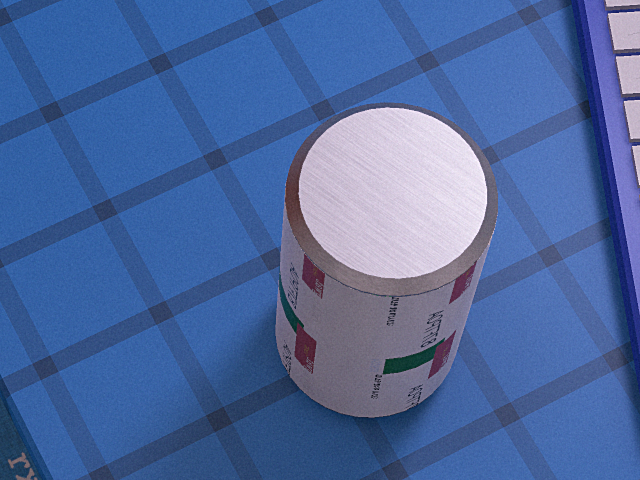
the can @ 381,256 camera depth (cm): 60
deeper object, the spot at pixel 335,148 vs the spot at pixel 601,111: spot at pixel 601,111
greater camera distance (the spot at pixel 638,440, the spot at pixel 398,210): spot at pixel 638,440
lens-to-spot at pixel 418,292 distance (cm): 60
